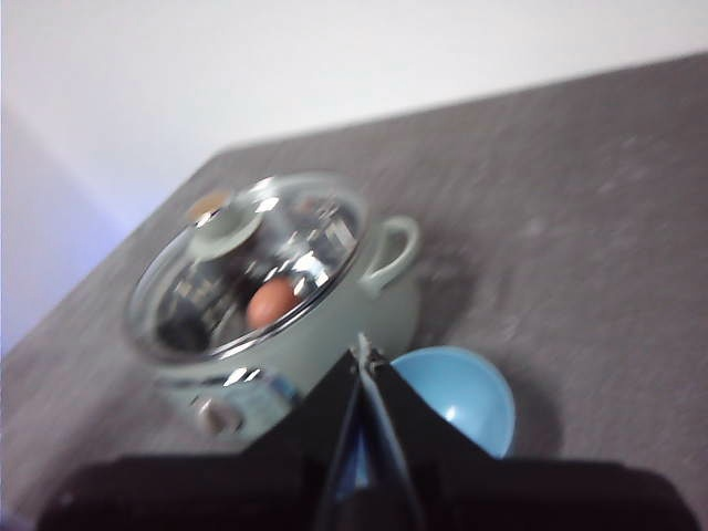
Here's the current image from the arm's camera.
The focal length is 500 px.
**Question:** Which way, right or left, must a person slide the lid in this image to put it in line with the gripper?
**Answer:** right

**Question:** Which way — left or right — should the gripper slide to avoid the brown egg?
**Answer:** right

